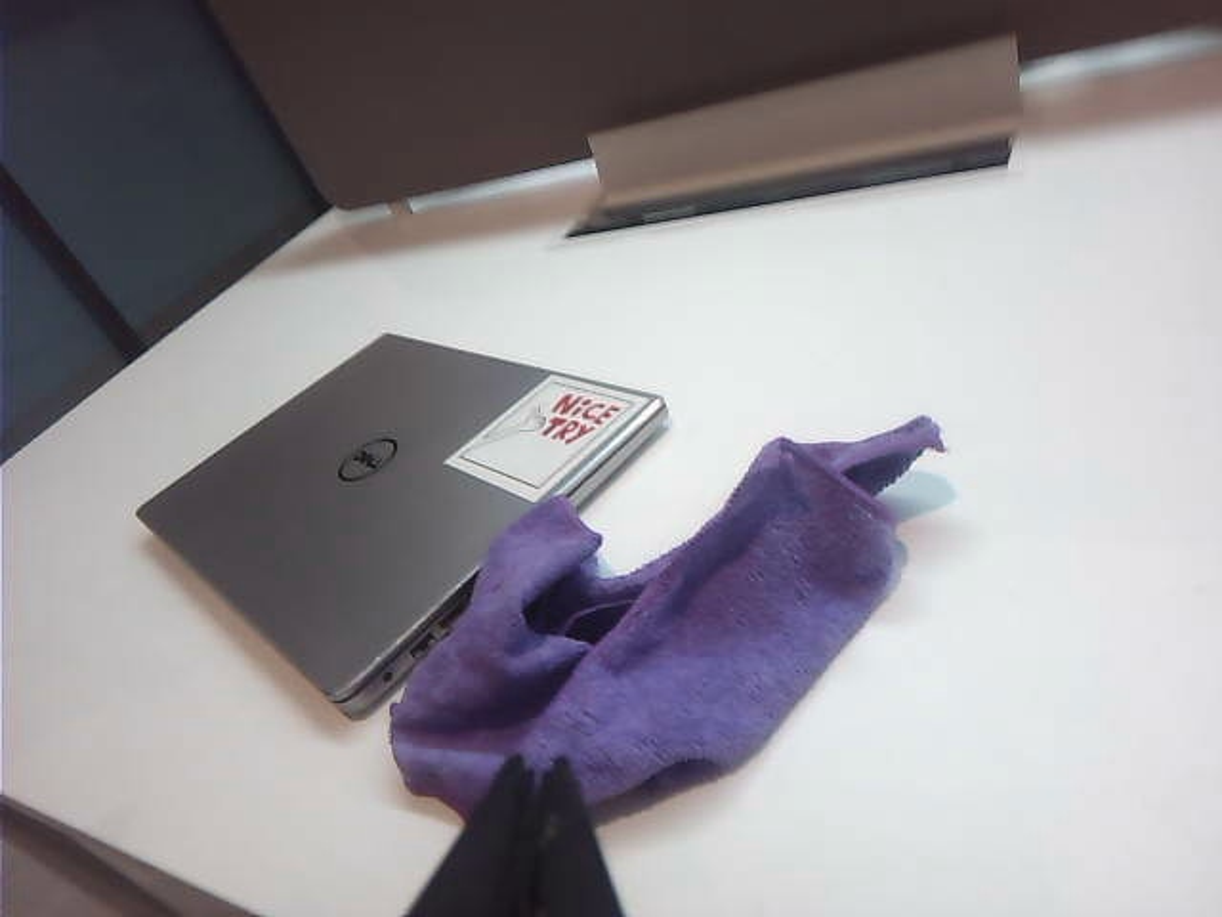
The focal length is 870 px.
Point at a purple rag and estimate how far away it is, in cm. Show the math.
Pixel: (652, 677)
Endpoints: (402, 700), (896, 570)
Size in the image = √((896 − 402)² + (700 − 570)²) = 511 px
Actual size ≈ 20.3 cm
Distance = focal length × actual size / size in the image = 870 × 20.3 / 511 = 34.6 cm
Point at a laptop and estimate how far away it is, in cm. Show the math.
Pixel: (346, 520)
Endpoints: (247, 616), (510, 363)
Size in the image = √((510 − 247)² + (616 − 363)²) = 365 px
Actual size ≈ 22.3 cm
Distance = focal length × actual size / size in the image = 870 × 22.3 / 365 = 53.2 cm
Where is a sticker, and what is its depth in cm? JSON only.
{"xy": [524, 453], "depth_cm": 48.1}
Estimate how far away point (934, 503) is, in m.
0.369
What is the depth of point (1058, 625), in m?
0.304
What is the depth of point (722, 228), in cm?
67.0
